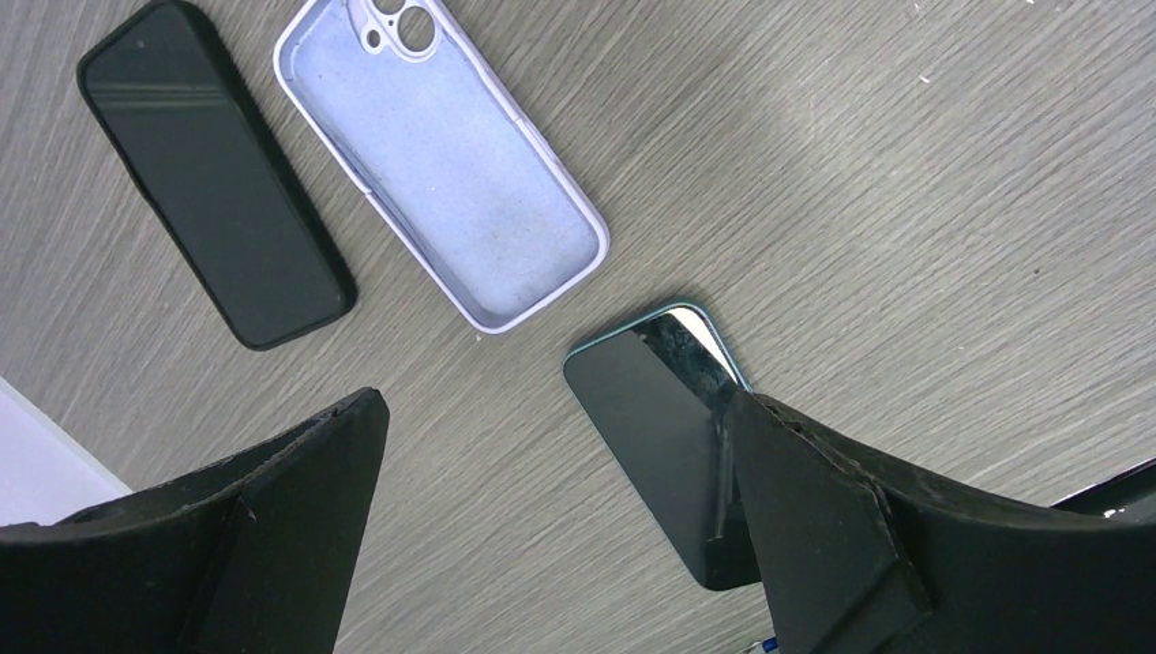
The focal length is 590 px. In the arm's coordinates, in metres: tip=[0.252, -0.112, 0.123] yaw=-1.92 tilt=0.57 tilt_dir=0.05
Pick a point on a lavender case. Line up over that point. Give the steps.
Lavender case: at (443, 153)
Where the gripper would land: (632, 285)
Offset right in the image ~ -0.080 m
Offset up in the image ~ 0.054 m
Image right, in the arm's axes = (cos(yaw), sin(yaw)) = (cos(-1.92), sin(-1.92)) = (-0.342, -0.940)
Image up, in the arm's axes = (-sin(yaw), cos(yaw)) = (0.940, -0.342)
Move = offset right * image right + offset up * image up = -0.080 * (-0.342, -0.940) + 0.054 * (0.940, -0.342) = (0.078, 0.057) m
Goal = tip + move = (0.252, -0.112) + (0.078, 0.057) = (0.330, -0.055) m
Length of the move = sqrt(0.078**2 + 0.057**2) = 0.097 m
Lined up already (within 0.02 m)? 0.097 >= 0.02, so no
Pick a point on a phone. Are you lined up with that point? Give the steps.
Phone: at (158, 78)
Where the gripper would land: (632, 285)
Offset right in the image ~ -0.210 m
Offset up in the image ~ 0.084 m
Image right, in the arm's axes = (cos(yaw), sin(yaw)) = (cos(-1.92), sin(-1.92)) = (-0.342, -0.940)
Image up, in the arm's axes = (-sin(yaw), cos(yaw)) = (0.940, -0.342)
Move = offset right * image right + offset up * image up = -0.210 * (-0.342, -0.940) + 0.084 * (0.940, -0.342) = (0.151, 0.169) m
Goal = tip + move = (0.252, -0.112) + (0.151, 0.169) = (0.403, 0.057) m
Length of the move = sqrt(0.151**2 + 0.169**2) = 0.227 m
Lined up (within 0.02 m)? 0.227 >= 0.02, so no
